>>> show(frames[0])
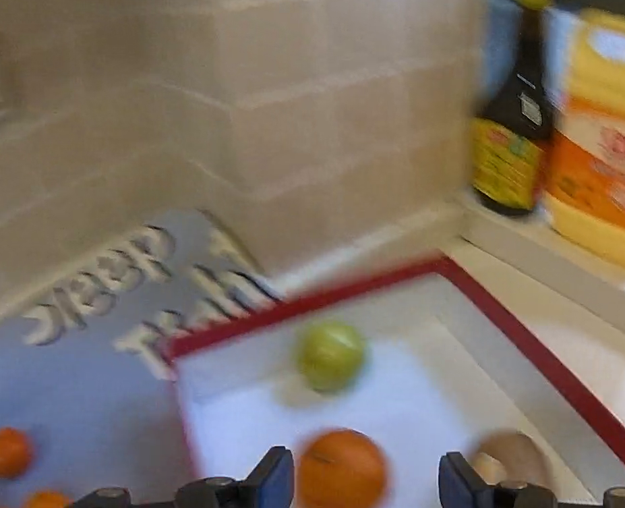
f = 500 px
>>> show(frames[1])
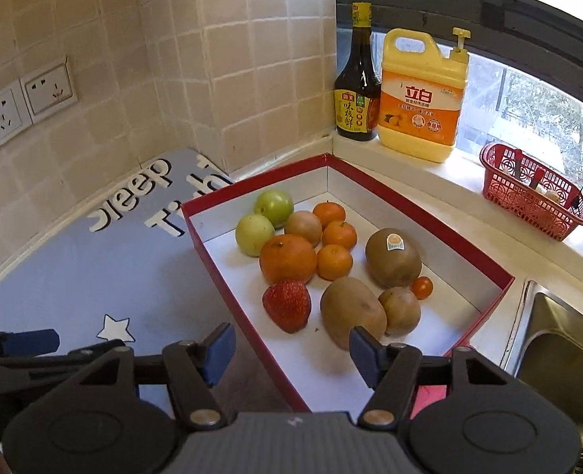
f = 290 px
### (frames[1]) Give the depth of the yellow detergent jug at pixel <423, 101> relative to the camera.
40.9 cm

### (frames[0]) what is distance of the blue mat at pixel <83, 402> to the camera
37.2 cm

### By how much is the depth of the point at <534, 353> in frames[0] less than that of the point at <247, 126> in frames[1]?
12.7 cm

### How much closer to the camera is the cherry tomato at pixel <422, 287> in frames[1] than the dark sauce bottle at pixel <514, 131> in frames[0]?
16.4 cm

